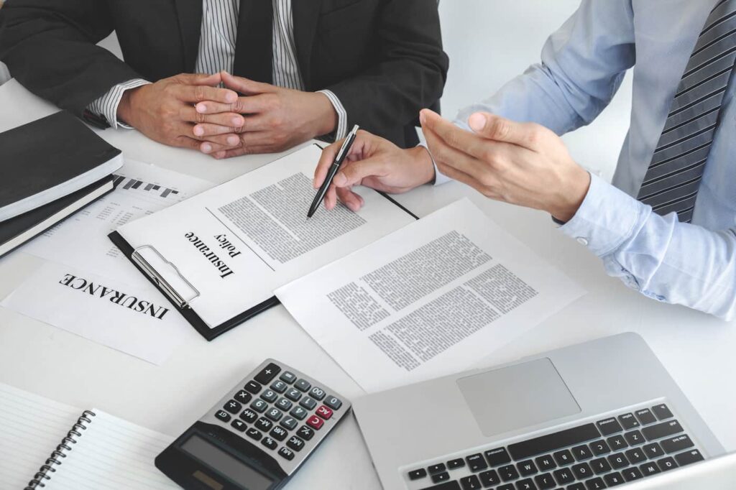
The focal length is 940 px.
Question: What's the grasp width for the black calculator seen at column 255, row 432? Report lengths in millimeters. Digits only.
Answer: 104

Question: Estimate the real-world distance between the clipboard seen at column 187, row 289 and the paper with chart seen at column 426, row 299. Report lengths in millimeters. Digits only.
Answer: 266

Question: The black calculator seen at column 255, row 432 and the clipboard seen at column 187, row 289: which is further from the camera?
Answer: clipboard

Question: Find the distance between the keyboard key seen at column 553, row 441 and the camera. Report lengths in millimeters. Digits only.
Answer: 899

